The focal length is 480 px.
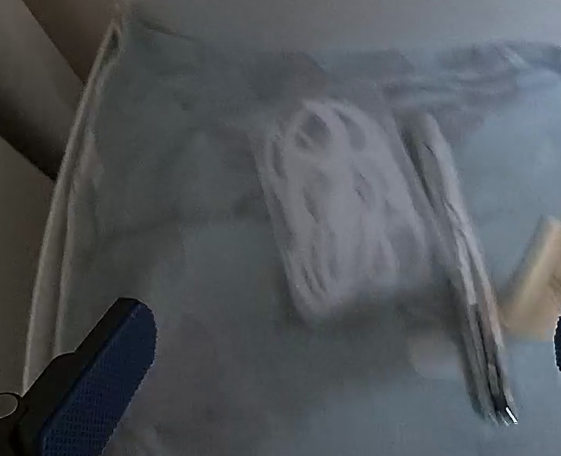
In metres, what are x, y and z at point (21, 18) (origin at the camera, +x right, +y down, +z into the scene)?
(-0.106, -0.078, 0.158)

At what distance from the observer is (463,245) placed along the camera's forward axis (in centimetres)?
18.0

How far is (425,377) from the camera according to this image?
16.8 centimetres

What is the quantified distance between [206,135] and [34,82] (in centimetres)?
8.0

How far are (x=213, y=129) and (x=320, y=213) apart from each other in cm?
6.2

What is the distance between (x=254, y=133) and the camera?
0.206 meters

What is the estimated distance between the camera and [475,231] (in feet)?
0.604

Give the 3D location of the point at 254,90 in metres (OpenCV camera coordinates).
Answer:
(-0.012, -0.058, 0.201)

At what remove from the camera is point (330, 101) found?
196 millimetres

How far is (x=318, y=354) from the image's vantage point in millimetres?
177

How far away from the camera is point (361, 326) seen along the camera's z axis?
0.176 m

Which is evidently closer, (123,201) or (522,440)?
(522,440)

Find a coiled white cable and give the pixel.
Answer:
(342, 191)

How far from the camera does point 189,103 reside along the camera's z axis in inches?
8.11

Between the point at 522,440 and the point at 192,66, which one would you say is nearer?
the point at 522,440

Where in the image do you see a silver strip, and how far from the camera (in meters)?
(460,254), 0.179 meters

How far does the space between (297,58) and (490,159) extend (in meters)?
0.094

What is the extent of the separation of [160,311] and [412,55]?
143 mm
